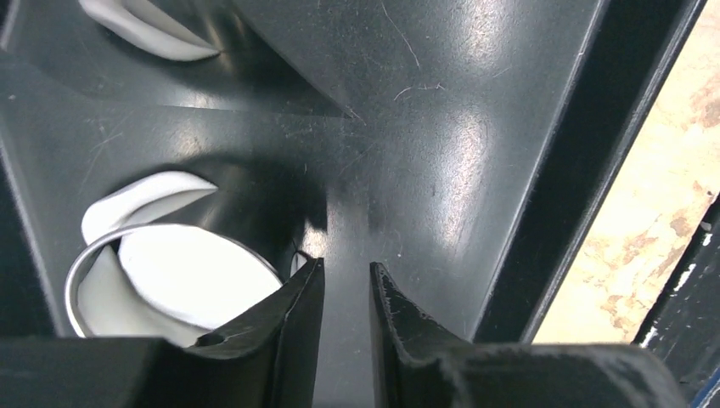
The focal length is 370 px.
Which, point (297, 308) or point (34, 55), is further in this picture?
point (34, 55)

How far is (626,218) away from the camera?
0.570ft

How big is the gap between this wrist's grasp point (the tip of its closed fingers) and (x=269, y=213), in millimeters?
40

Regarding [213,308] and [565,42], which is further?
[213,308]

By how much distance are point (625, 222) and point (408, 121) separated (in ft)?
0.396

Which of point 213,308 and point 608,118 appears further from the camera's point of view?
point 213,308

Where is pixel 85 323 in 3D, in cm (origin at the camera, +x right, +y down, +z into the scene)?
(-10.2, 4.2, 13.1)

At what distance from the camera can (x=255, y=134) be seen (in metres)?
0.139

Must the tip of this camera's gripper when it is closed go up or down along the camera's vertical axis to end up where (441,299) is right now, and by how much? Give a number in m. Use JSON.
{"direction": "down", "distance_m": 0.023}

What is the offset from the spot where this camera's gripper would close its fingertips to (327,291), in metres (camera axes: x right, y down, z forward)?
(-0.011, 0.017, 0.030)

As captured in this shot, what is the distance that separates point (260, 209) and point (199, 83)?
0.053 metres

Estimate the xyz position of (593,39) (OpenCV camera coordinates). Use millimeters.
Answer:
(83, -61, 131)

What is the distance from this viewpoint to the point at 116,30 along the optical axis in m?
0.118

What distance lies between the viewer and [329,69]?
130mm

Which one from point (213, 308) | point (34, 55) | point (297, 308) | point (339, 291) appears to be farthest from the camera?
point (339, 291)

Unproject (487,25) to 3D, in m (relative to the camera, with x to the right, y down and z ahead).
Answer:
(0.043, -0.064, 0.128)

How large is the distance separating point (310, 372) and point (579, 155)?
12.5 centimetres

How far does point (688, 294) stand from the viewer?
19.7 cm

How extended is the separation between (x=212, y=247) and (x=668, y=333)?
0.253 m

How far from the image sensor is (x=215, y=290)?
0.498 ft

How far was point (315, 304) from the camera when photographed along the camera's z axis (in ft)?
0.388

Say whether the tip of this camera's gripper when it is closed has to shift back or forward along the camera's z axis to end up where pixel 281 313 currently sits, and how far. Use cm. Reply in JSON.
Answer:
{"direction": "back", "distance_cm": 6.0}

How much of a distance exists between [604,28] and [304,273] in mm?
136

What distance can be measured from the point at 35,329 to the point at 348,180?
16.0cm

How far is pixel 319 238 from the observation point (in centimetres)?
16.3

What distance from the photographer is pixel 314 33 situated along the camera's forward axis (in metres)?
0.124

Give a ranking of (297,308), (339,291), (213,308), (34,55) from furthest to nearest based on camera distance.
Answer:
(339,291) > (213,308) > (34,55) > (297,308)
